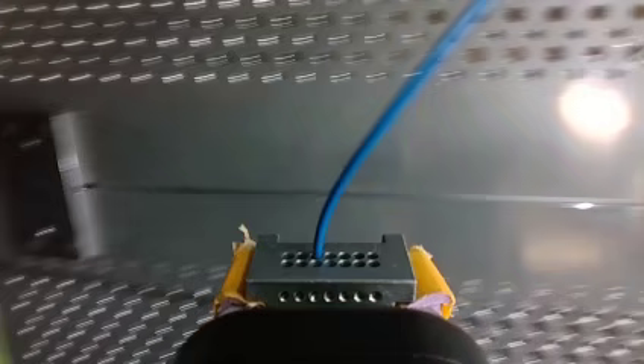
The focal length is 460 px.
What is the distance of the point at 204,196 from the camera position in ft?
0.945

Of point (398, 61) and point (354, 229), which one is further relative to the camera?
point (354, 229)

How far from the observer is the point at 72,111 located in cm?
28.5

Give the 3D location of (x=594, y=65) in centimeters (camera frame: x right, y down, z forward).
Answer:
(14.0, -6.7, 23.7)

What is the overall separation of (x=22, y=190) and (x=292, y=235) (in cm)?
18.2

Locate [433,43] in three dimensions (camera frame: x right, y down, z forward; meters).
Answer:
(0.059, -0.081, 0.246)

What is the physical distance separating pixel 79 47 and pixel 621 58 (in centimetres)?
30.1

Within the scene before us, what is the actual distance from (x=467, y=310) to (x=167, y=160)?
207 millimetres

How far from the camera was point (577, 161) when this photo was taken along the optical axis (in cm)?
25.1

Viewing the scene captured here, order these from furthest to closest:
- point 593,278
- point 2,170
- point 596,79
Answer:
point 2,170
point 593,278
point 596,79

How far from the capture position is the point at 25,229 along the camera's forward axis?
1.016 feet

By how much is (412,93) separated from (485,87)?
0.039m

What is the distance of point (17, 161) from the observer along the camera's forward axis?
0.296 m

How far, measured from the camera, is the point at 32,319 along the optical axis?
0.333 meters

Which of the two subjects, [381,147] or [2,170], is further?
[2,170]

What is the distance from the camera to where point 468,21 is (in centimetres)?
23.9

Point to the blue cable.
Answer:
[381,129]

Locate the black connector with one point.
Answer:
(331, 287)

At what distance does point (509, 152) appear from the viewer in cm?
25.4
